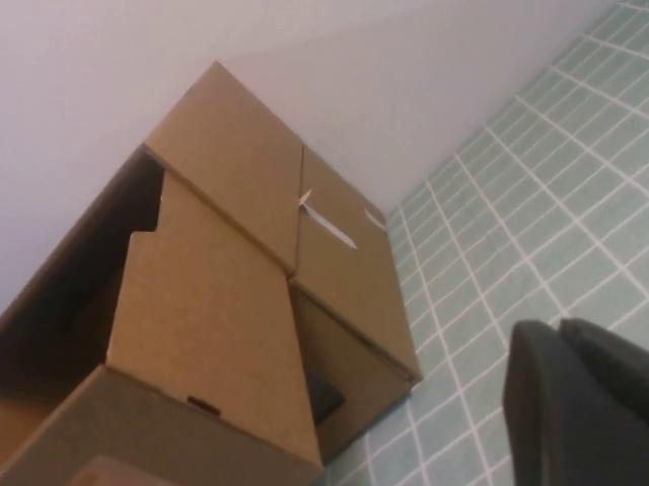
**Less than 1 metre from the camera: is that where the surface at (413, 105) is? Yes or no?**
yes

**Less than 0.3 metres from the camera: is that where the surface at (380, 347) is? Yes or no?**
no

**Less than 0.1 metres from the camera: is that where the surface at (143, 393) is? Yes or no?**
no

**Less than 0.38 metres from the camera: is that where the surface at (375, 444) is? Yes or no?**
no

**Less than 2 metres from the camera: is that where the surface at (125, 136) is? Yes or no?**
yes

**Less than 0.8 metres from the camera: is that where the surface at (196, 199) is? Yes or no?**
yes

